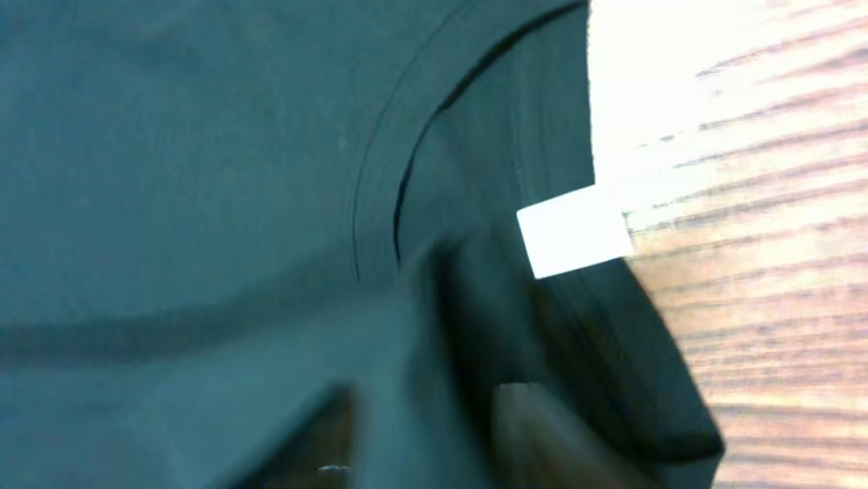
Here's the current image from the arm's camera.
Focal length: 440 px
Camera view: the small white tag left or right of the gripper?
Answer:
Right.
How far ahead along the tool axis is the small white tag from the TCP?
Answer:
3.3 in.
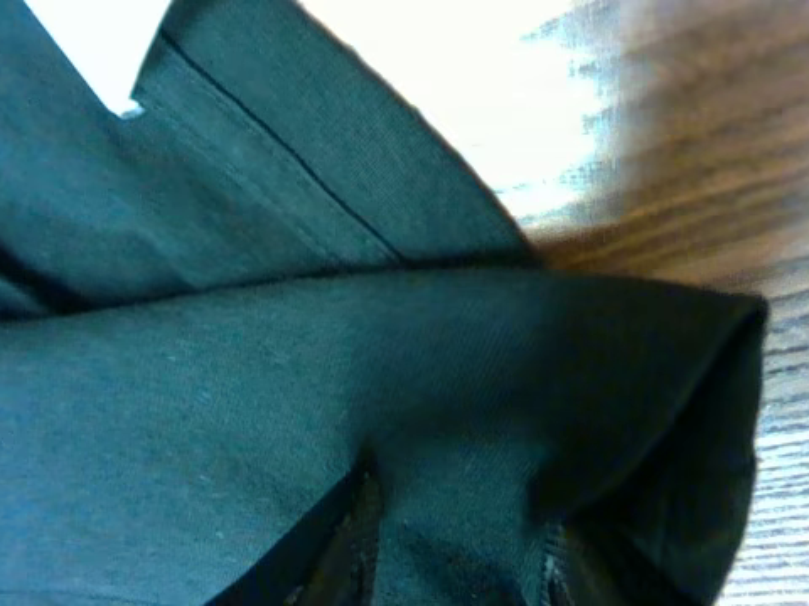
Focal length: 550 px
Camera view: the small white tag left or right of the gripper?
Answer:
Left.
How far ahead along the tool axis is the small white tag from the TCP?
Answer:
0.9 in.
